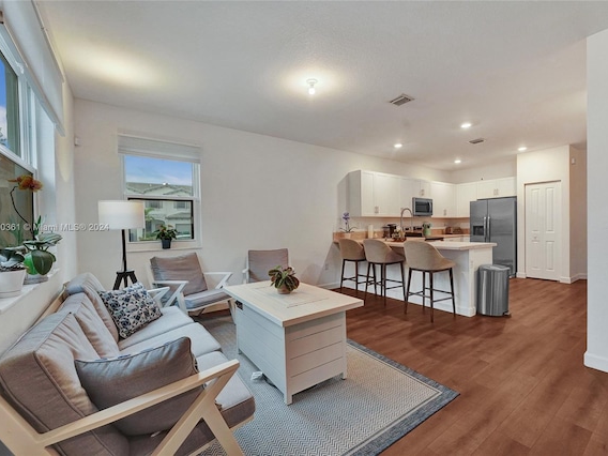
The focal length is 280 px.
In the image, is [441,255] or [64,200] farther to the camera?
[441,255]

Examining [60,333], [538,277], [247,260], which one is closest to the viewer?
[60,333]

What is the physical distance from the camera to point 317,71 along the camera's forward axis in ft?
8.28

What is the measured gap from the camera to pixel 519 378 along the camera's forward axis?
2034 mm

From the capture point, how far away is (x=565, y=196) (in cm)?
485

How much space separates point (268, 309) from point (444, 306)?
2.68 metres

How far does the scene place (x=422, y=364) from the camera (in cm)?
229

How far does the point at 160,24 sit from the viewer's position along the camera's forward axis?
1.97 meters

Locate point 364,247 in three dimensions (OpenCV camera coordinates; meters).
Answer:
(0.91, 0.29, 4.19)

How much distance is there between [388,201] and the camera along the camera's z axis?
17.8 ft

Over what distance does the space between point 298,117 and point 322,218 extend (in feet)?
6.20

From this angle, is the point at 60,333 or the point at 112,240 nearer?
the point at 60,333

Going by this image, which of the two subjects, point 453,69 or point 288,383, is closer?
point 288,383

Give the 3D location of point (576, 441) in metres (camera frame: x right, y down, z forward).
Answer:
(1.44, 1.13, 1.45)

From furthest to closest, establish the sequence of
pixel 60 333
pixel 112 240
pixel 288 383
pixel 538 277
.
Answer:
pixel 538 277 > pixel 112 240 > pixel 288 383 > pixel 60 333

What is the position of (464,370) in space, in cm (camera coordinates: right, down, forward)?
(125, 111, 217)

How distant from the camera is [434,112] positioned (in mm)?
3411

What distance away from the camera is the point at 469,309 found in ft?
11.1

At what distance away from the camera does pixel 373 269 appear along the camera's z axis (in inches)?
182

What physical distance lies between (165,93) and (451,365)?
368 centimetres

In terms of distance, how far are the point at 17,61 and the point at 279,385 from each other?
2.32 m

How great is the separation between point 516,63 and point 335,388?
302cm

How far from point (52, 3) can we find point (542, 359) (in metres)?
4.32
